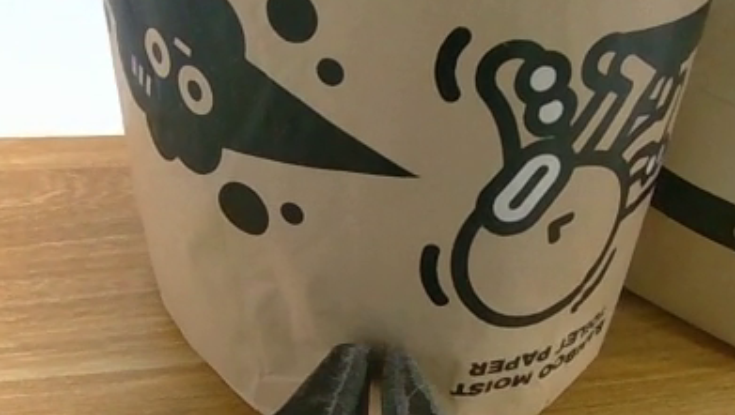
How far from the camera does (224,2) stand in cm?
11.6

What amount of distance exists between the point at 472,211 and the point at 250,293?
0.046m

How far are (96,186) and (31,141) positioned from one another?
30mm

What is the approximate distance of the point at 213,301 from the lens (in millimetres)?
157

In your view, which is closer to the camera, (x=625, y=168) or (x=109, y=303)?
(x=625, y=168)

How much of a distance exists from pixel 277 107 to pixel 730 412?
0.125 meters

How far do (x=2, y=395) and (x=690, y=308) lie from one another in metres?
0.155

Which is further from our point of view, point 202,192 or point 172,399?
point 172,399

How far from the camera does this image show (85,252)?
201mm

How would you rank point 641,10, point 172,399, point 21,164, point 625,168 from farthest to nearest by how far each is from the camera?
1. point 21,164
2. point 172,399
3. point 625,168
4. point 641,10

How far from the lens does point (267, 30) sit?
116 millimetres

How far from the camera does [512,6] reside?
0.360ft

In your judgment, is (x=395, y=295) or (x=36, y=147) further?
(x=36, y=147)

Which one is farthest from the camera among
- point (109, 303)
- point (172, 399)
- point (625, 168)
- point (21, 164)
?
point (21, 164)

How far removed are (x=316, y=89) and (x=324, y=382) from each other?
43mm

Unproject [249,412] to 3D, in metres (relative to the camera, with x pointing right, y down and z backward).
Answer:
(-0.024, 0.043, -0.167)

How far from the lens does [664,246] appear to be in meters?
0.190

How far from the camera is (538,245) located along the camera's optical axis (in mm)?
139

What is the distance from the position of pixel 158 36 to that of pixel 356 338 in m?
0.061

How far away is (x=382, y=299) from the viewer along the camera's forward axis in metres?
0.142

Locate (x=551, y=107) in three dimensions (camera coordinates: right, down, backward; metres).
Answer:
(0.028, -0.015, -0.121)

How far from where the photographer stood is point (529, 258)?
0.140 metres

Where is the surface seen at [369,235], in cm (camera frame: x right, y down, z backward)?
(0.0, 0.5, -13.3)
